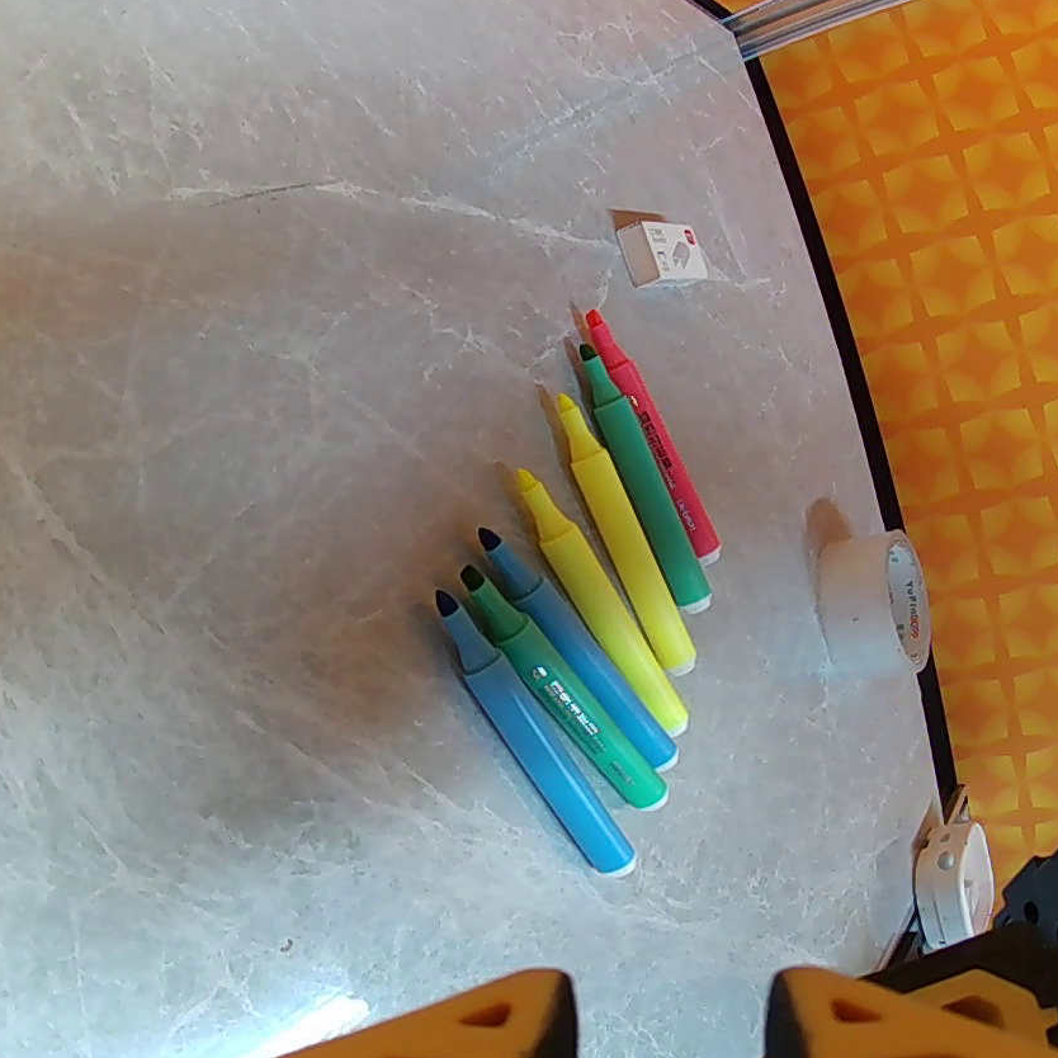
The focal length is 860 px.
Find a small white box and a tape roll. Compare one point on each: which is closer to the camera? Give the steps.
Small white box: pixel (659, 250), depth ≈ 38.9 cm
Tape roll: pixel (873, 589), depth ≈ 49.0 cm
Comparison: 38.9 < 49.0
Answer: small white box
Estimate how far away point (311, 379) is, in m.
0.23
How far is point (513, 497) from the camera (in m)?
0.29
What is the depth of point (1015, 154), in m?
0.60
